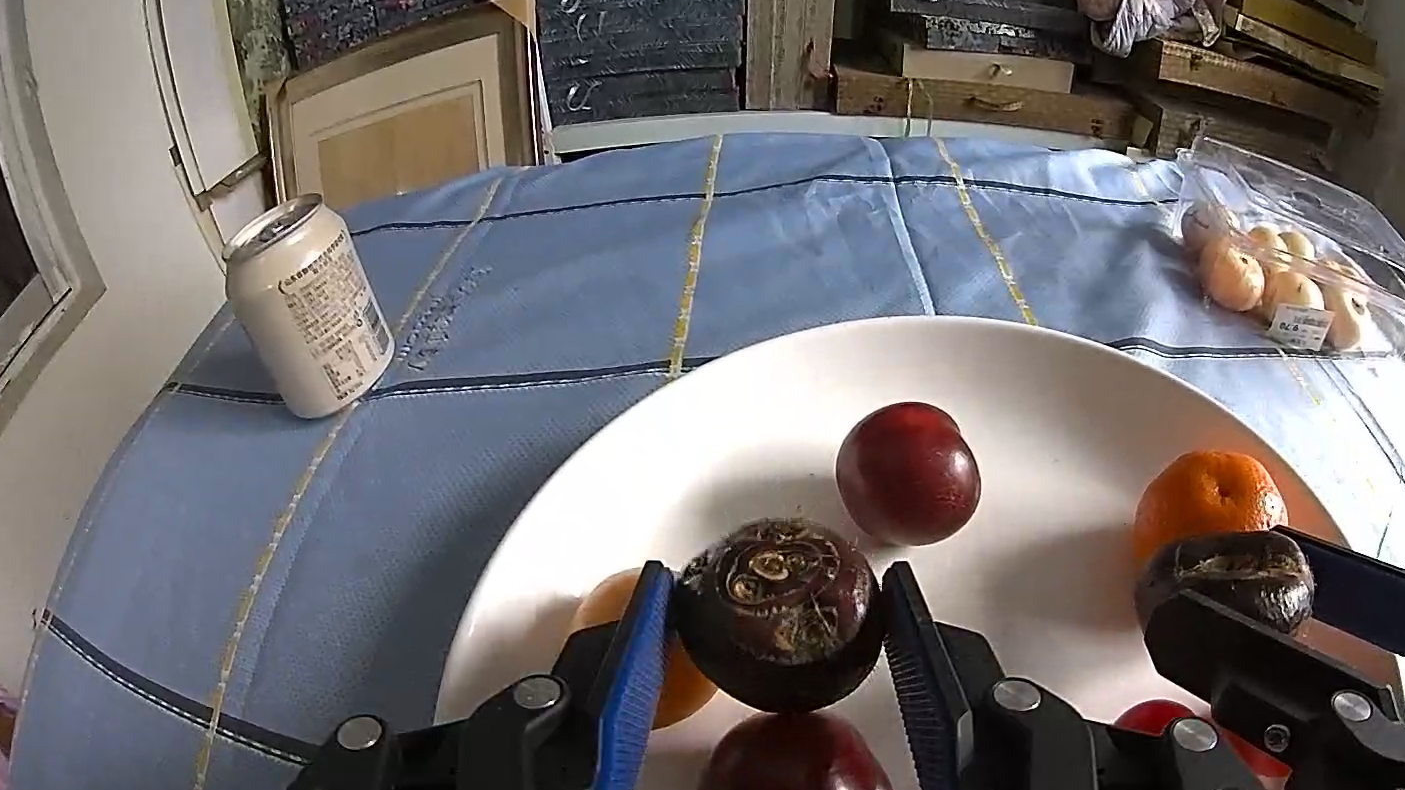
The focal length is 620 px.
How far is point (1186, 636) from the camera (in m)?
0.093
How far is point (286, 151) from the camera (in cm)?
88.2
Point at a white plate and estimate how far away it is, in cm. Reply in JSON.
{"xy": [1067, 424], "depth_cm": 19.5}
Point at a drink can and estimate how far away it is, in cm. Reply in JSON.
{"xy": [301, 293], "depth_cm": 18.9}
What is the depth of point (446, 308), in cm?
28.2
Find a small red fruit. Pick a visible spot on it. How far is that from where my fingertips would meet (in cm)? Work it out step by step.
Where the fingertips would meet: at (778, 582), depth ≈ 13.1 cm
Small red fruit: at (906, 465), depth ≈ 15.6 cm
Ahead = object depth − fingertip depth = 15.6 − 13.1 = 2.5 cm
Right of the fingertips ≈ 3.3 cm
Down from the fingertips ≈ -2.4 cm
Distance = √(ahead² + right² + down²) = √(2.5² + 3.3² + (-2.4)²) = 4.8 cm
